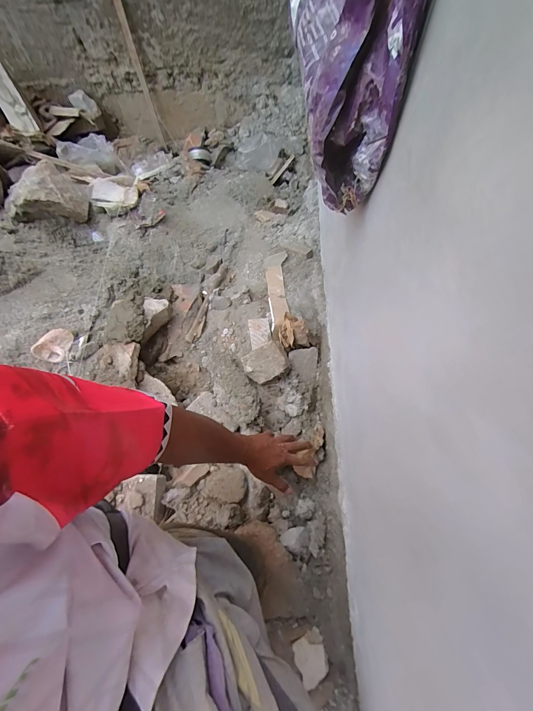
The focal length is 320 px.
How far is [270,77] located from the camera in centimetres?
113.4

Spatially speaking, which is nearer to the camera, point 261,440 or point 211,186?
point 261,440

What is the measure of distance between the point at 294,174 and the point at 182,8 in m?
0.555

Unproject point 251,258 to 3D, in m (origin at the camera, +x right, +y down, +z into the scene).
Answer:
(-0.048, -0.317, 1.066)

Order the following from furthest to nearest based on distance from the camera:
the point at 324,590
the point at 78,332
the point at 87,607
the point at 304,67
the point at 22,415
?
the point at 78,332
the point at 324,590
the point at 304,67
the point at 87,607
the point at 22,415

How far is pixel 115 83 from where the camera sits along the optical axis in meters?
1.202

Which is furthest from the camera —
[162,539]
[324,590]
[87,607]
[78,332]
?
[78,332]

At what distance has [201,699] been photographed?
29.4 centimetres

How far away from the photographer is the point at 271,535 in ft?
2.026

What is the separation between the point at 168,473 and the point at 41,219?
2.844 ft

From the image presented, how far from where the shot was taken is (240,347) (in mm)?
918

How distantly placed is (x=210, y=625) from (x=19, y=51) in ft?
5.874

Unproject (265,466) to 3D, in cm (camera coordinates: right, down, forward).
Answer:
(-0.2, 20.7, 59.7)

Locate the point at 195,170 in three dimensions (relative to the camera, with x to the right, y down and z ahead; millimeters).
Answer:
(-261, -674, 1198)

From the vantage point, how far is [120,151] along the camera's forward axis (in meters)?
1.237

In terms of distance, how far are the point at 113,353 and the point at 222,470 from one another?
1.319 ft

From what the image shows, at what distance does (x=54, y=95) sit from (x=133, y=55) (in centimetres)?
41.1

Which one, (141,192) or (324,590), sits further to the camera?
(141,192)

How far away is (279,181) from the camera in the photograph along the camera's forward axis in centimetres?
124.4

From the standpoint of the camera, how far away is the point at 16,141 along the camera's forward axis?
1.089 m

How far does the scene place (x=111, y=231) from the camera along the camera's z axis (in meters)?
1.070

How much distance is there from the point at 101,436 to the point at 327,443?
0.550 m

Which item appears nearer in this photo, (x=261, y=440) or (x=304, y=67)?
(x=304, y=67)
